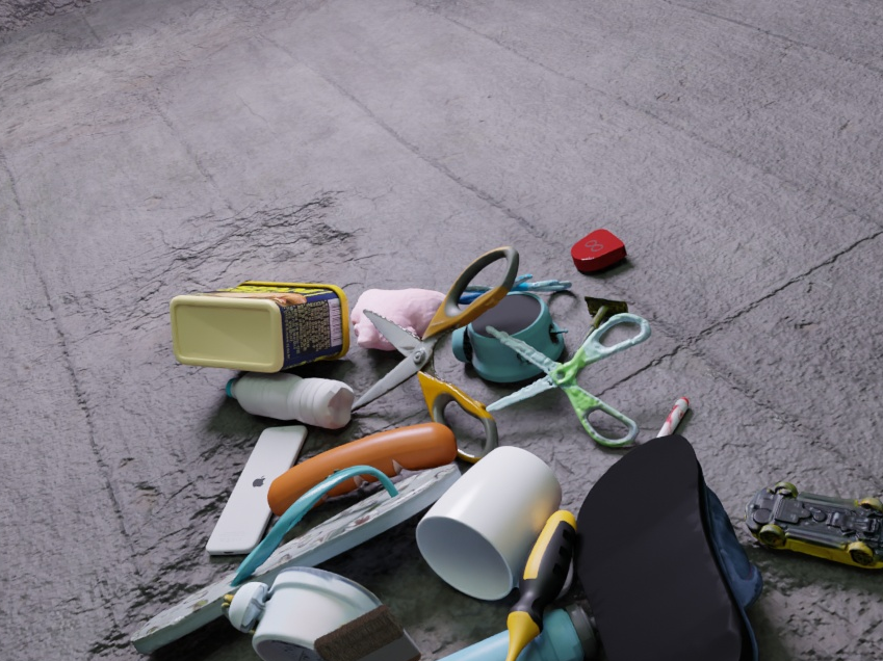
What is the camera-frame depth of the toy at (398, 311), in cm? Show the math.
Edges: (349, 315), (436, 312)
Real span across the line of sight ≈ 8.6 cm
Span in pixels = √((436 - 349)² + (315 - 312)²) = 87 px
Focal length ≈ 950 px
Distance = focal length × real span / span in pixels = 950 × 8.6 / 87 = 93.9 cm
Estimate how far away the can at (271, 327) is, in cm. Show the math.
Edges: (170, 324), (350, 324)
Real span across the line of sight ≈ 17.5 cm
Span in pixels = 350 - 170 = 180 px
Distance = focal length × real span / span in pixels = 950 × 17.5 / 180 = 92.4 cm
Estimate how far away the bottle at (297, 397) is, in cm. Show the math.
Edges: (226, 385), (352, 408)
Real span across the line of sight ≈ 12.0 cm
Span in pixels = √((352 - 226)² + (408 - 385)²) = 128 px
Distance = focal length × real span / span in pixels = 950 × 12.0 / 128 = 89.1 cm
